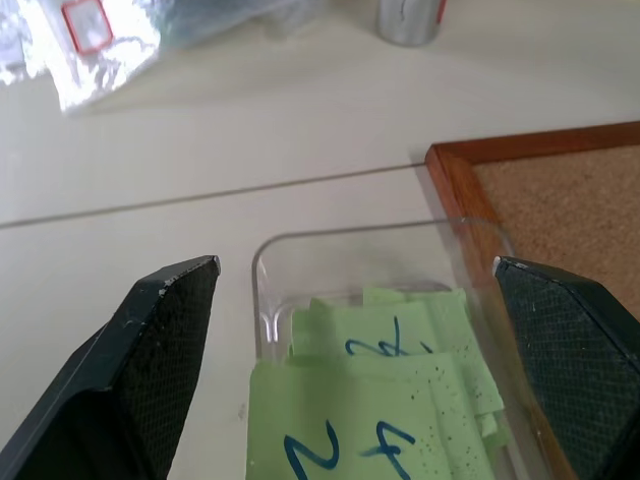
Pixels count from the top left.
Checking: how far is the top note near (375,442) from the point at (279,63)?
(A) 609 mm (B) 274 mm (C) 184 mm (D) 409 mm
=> (B) 274 mm
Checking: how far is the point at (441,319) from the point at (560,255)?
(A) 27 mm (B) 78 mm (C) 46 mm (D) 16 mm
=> (B) 78 mm
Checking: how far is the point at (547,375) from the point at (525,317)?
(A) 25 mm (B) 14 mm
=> (B) 14 mm
